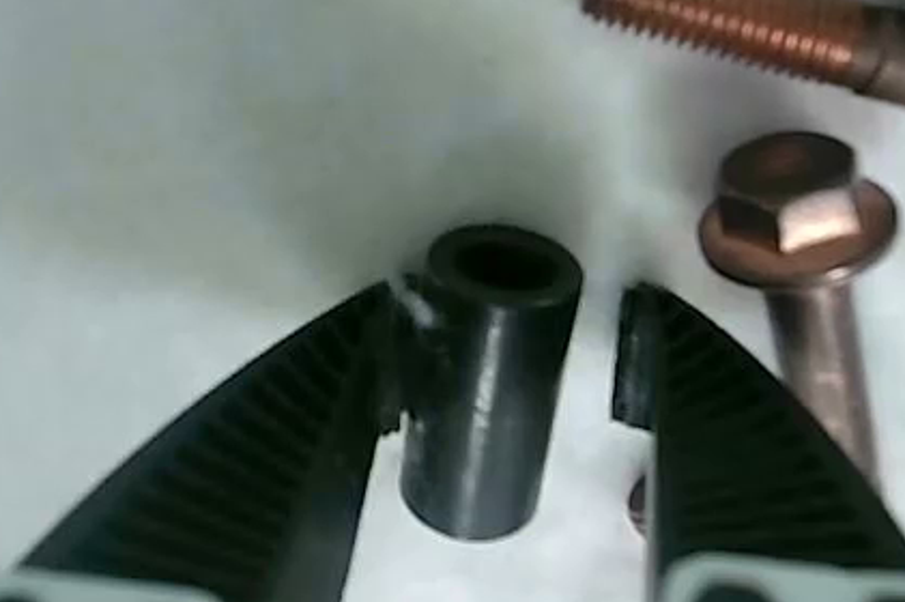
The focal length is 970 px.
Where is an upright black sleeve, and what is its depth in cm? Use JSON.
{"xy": [493, 390], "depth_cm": 11.1}
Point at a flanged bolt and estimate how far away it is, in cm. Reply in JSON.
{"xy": [805, 231], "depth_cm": 10.0}
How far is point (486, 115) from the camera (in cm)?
11.2
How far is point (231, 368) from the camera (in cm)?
13.0
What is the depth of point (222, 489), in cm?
9.3
